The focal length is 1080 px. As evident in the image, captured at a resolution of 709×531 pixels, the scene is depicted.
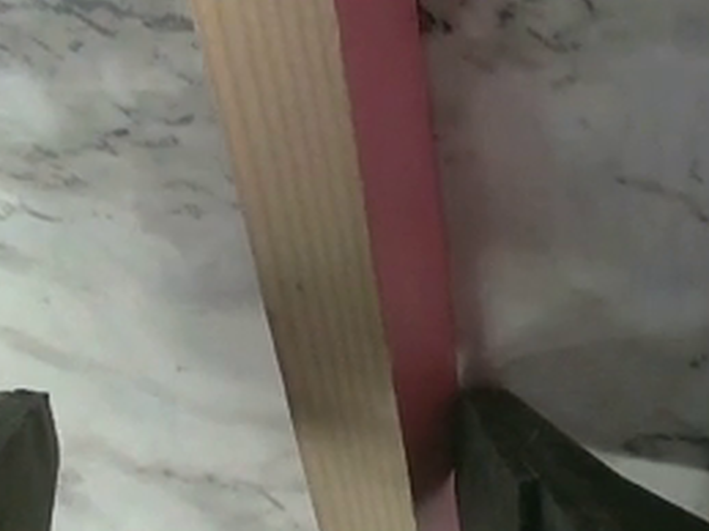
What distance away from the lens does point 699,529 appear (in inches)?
3.69

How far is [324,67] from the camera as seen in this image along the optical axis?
0.100m

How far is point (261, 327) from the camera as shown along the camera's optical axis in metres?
0.158

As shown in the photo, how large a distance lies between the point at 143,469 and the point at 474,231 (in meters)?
0.095

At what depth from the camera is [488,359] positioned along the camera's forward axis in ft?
0.473

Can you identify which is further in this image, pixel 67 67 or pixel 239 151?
pixel 67 67

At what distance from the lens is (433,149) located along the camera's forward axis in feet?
0.408

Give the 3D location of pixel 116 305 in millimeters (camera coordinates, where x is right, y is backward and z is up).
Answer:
(-38, -168, -6)

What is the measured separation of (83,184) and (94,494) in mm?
83

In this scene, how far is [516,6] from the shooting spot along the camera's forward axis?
4.33 inches

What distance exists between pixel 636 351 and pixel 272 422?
6.3cm

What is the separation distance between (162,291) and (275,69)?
0.220 ft

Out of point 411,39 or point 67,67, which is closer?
point 411,39

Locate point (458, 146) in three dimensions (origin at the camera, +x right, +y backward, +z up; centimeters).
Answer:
(1.2, -12.4, 1.4)

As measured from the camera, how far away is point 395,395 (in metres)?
0.126

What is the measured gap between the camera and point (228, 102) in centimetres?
10.7

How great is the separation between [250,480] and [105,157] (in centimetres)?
6.7

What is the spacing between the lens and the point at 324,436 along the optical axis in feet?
0.442

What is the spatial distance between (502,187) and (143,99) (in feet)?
0.156

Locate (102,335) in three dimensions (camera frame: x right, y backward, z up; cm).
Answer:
(-4.1, -17.4, -1.1)
